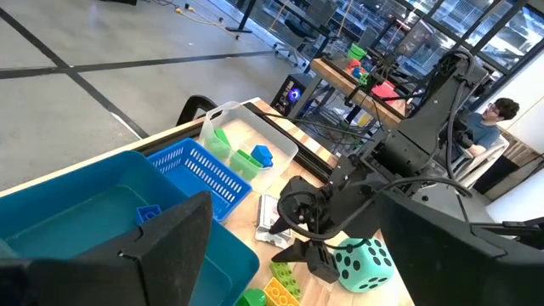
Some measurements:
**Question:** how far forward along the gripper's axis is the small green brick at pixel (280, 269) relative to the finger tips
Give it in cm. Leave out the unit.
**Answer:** 26.8

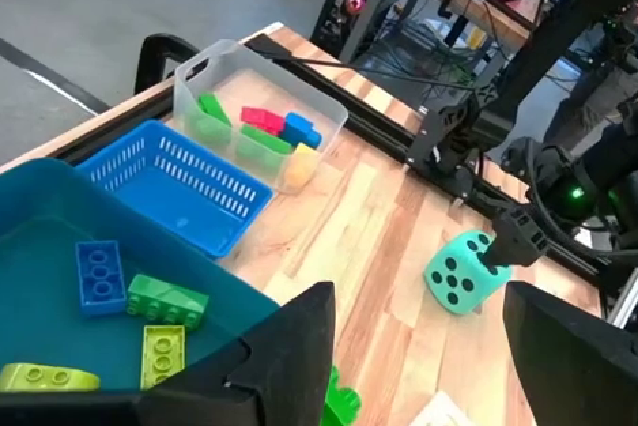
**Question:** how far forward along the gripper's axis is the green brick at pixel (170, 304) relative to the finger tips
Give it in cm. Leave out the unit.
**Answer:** 23.2

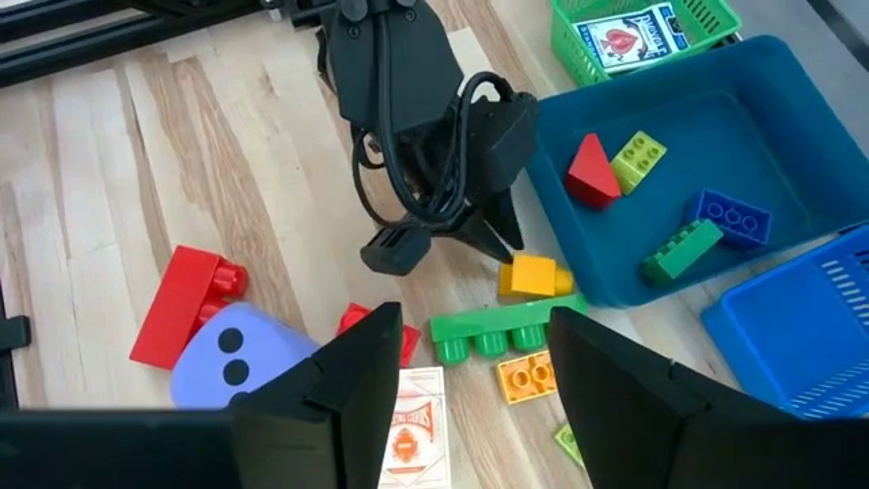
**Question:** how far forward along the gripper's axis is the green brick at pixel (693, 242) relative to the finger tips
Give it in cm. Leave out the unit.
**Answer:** 25.4

